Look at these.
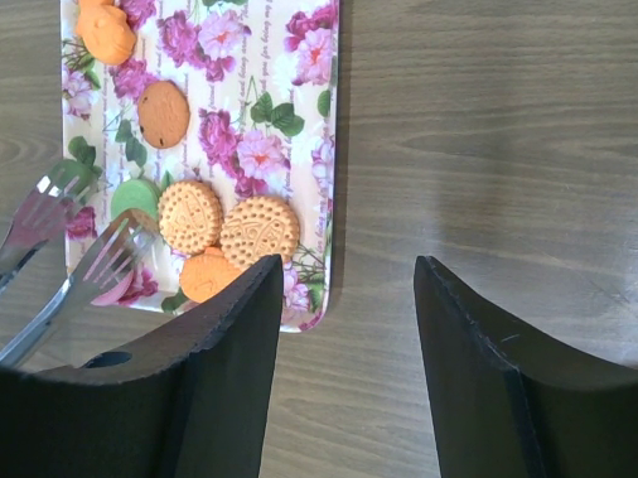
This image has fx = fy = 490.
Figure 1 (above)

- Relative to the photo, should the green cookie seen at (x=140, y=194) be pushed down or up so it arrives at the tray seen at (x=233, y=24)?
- Up
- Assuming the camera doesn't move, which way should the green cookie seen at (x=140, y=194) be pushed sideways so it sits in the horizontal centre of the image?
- Right
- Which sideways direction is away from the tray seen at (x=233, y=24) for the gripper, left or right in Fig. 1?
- Right
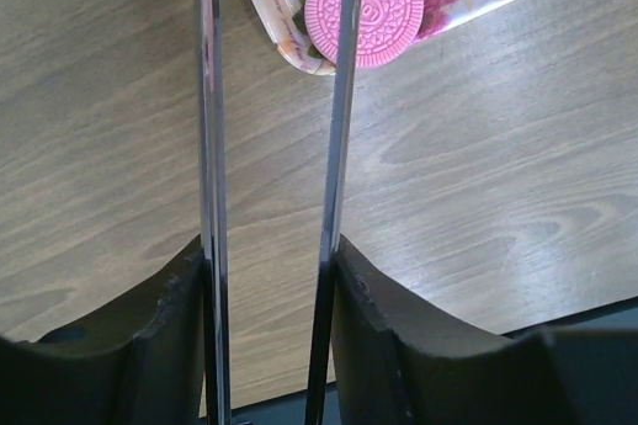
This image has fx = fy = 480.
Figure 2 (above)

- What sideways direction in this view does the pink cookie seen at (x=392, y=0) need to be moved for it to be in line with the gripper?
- Left
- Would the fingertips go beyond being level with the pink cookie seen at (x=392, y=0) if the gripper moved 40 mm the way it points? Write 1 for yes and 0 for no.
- 0
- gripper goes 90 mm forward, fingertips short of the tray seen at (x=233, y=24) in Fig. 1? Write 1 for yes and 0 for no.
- 1
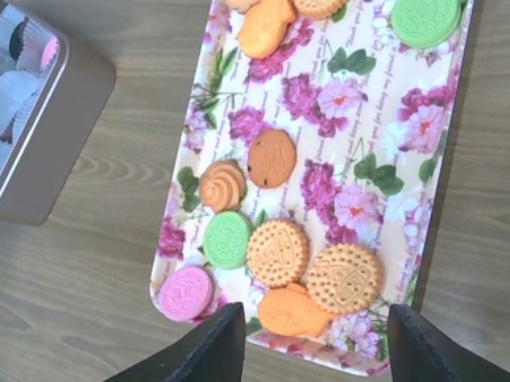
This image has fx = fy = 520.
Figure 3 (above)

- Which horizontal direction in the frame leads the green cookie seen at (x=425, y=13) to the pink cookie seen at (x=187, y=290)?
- Left
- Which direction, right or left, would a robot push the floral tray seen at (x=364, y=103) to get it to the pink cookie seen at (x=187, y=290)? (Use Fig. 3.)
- Left
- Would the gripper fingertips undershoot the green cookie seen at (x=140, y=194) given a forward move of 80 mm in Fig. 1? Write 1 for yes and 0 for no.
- 1
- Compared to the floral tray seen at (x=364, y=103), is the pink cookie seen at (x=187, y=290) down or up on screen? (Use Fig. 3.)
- Down
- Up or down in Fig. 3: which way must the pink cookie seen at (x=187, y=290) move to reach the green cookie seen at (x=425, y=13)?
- Up
